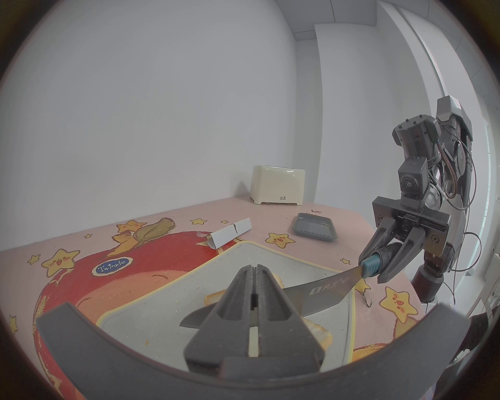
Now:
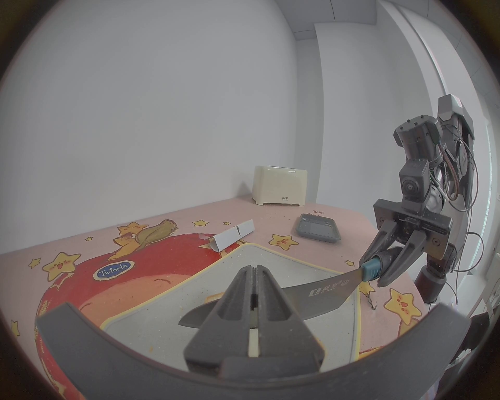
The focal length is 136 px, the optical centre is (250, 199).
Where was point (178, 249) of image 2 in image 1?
[175, 246]
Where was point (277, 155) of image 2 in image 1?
[275, 155]
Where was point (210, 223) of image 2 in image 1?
[208, 221]
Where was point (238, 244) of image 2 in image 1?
[235, 241]
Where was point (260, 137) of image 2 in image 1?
[258, 137]
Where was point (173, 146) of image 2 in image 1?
[171, 145]
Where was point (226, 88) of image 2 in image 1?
[225, 88]
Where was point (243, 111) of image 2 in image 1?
[241, 111]
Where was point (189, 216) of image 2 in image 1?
[187, 214]
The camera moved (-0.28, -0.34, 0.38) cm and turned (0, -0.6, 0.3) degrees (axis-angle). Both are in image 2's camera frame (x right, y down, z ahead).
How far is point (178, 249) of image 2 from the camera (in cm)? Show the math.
Same point in image 1: (175, 246)
Lens distortion: too large to triangulate
Depth by eye ≈ 21.1 cm
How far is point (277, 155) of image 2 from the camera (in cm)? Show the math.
Same point in image 1: (275, 155)
Lens distortion: small
With the camera's turn undone = (275, 155) rotated by (0, 0.6, -0.3) degrees = (276, 155)
Parallax in x = 276 - 277 = -1 px, too small to triangulate
Depth by eye ≈ 98.6 cm
